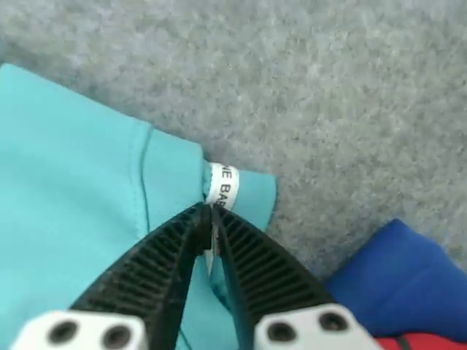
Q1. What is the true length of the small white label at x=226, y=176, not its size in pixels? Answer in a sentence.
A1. The estimated length of the small white label at x=226, y=176 is 0.016 m.

